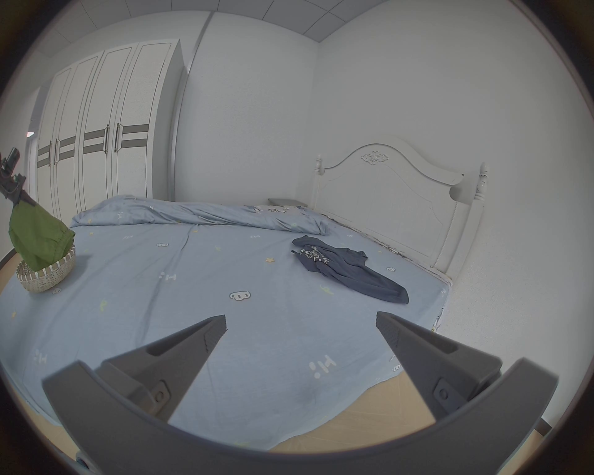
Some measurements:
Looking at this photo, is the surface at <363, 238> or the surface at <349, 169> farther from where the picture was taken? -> surface at <349, 169>
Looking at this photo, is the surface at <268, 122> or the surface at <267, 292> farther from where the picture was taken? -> surface at <268, 122>
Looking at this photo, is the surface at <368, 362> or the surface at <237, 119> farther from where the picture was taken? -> surface at <237, 119>
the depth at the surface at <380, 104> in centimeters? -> 89.6
